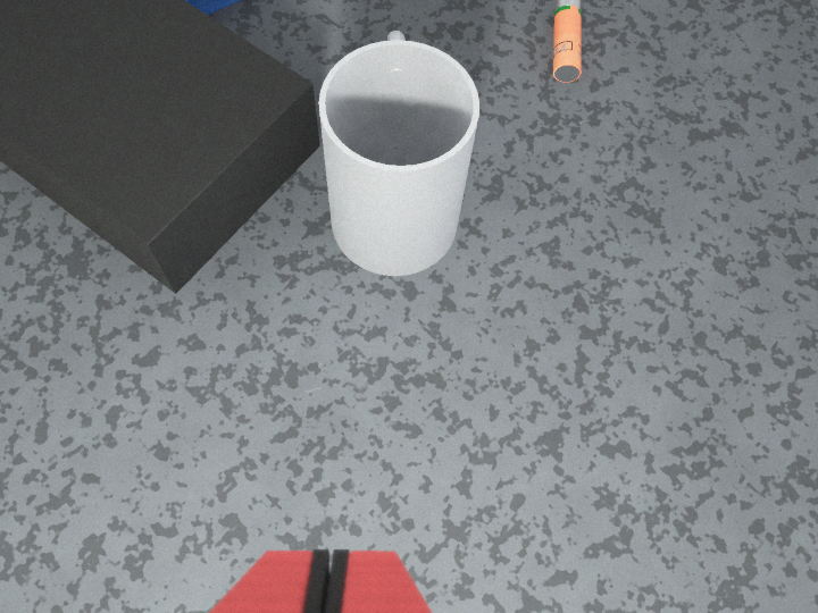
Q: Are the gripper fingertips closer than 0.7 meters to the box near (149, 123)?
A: Yes
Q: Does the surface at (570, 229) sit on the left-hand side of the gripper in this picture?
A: No
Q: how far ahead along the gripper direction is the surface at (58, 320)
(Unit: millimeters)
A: Approx. 328 millimeters
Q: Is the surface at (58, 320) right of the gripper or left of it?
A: Left
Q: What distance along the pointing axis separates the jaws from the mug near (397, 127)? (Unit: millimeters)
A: Approx. 371 millimeters
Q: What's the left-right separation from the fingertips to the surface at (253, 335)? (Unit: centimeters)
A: Left: 7.6 centimeters
